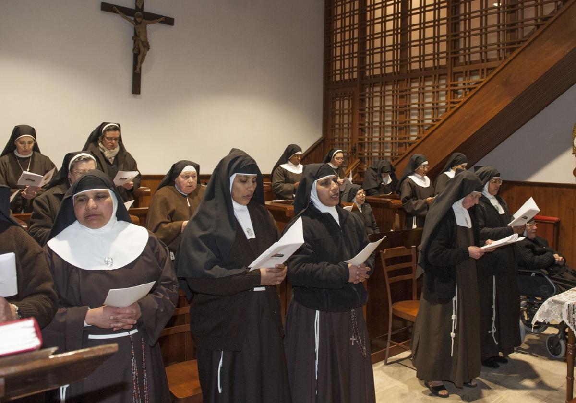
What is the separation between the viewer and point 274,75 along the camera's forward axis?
9.57 m

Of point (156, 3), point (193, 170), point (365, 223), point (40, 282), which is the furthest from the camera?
point (156, 3)

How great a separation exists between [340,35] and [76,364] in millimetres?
9973

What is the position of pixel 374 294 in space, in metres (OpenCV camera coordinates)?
(0.79, 0.84, 4.59)

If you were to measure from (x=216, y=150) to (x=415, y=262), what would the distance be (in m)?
4.96

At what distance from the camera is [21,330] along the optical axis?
3.86 feet

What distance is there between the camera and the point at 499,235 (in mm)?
4582

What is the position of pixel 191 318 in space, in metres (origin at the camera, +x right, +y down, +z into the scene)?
(-0.52, 0.63, 2.74)

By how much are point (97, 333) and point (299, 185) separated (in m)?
1.46

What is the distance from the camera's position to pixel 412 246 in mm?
4738

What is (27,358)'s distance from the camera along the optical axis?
3.19 ft

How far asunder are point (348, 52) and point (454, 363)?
7510 millimetres

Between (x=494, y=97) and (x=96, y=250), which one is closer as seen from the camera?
(x=96, y=250)

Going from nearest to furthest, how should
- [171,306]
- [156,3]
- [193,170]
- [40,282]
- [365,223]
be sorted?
[40,282] < [171,306] < [193,170] < [365,223] < [156,3]

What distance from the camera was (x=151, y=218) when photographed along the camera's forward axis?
429cm

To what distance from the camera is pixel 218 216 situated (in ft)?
8.69

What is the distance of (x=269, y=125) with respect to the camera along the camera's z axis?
31.3ft

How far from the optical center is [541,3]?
7.01m

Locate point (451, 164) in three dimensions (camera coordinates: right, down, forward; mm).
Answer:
(2291, -521, 7090)

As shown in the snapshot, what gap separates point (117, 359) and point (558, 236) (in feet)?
22.8

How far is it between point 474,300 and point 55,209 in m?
3.20

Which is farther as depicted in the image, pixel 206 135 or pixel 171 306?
pixel 206 135

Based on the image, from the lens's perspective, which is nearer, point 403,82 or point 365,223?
point 365,223
